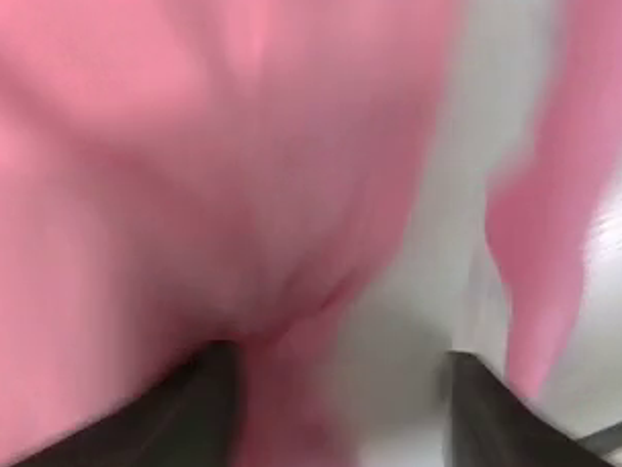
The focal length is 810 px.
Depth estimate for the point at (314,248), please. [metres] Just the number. 0.340
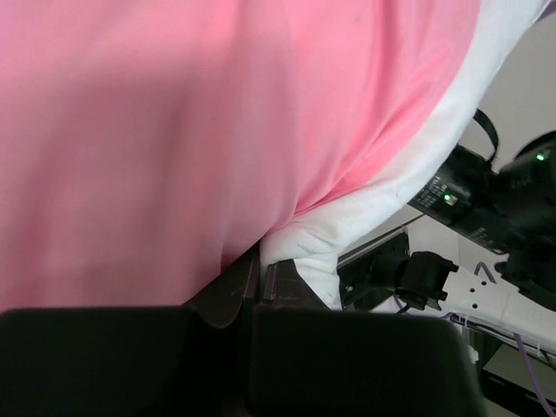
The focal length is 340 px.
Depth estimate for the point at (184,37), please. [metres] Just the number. 0.130
